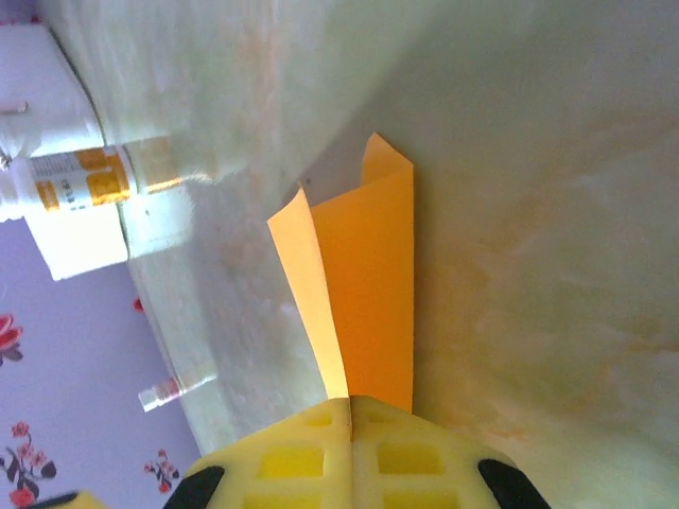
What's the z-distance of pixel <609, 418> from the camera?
7.9 centimetres
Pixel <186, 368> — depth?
47.6 centimetres
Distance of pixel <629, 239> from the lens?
6.6 centimetres
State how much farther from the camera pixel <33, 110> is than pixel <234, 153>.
21.8 centimetres
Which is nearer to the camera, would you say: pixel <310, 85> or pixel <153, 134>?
pixel <310, 85>
